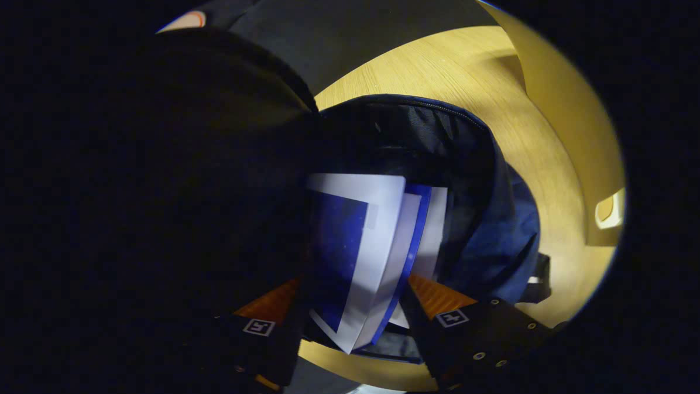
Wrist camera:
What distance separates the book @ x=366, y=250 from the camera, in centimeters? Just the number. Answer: 9.6
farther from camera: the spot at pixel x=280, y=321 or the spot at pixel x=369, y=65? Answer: spot at pixel x=369, y=65
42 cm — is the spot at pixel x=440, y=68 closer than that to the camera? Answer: Yes
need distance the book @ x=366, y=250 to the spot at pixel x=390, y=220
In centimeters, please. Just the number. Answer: 2.4
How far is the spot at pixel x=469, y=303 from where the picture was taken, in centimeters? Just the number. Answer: 6.5
